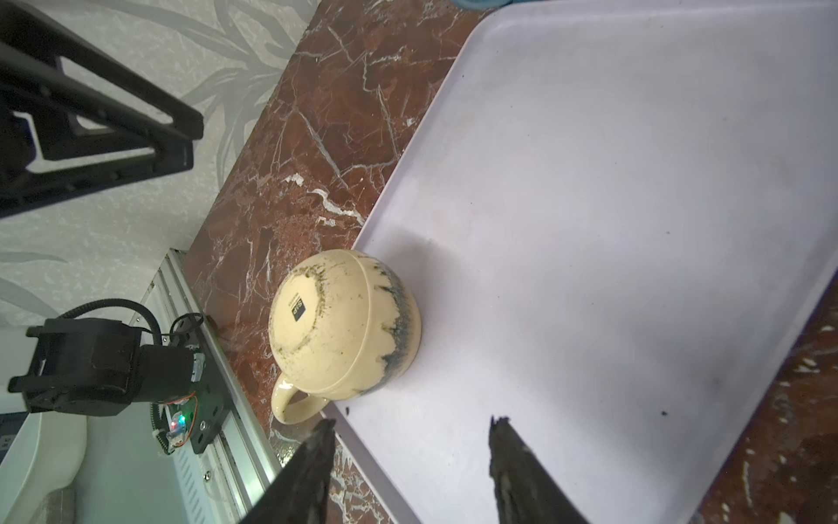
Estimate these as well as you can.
- Scanning this photo from top to bottom, which of the handle @ column 289, row 413 or the cream mug @ column 345, row 324 do you reach last?
- the handle
- If each object's y is its pixel distance from the top edge of the image, which is nearer zero, the handle @ column 289, row 413 or the cream mug @ column 345, row 324?
- the cream mug
- Compared with the left side of the image, does the right side show less or more of the handle @ column 289, row 413?
- less
- Is less or more of the handle @ column 289, row 413 found on the photo's right half than on its left half?
- less
